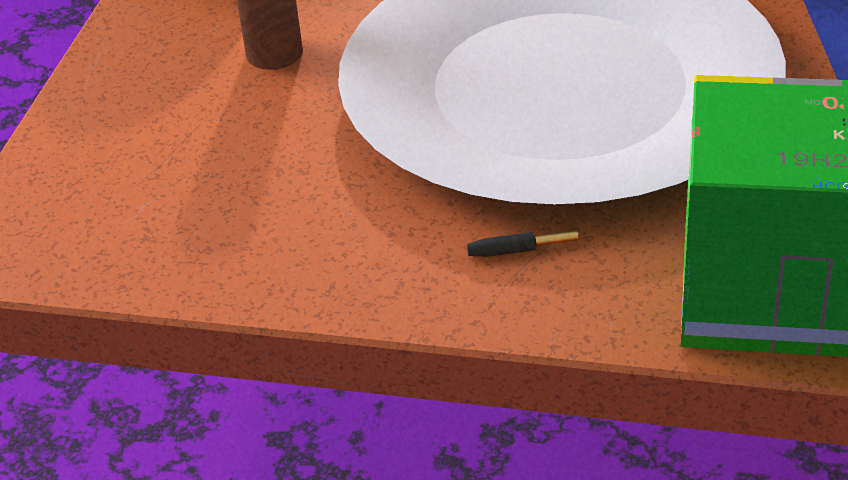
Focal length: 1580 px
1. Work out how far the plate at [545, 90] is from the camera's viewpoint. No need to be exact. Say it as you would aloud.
seventy centimetres
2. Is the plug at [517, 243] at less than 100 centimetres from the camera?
yes
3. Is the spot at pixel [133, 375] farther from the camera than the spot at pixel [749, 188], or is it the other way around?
the spot at pixel [133, 375]
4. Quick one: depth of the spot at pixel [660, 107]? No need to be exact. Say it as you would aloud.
sixty-eight centimetres
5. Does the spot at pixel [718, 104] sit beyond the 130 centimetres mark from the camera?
no
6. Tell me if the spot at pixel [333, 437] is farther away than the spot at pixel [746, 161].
yes
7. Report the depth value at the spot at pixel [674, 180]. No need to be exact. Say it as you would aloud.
sixty-three centimetres
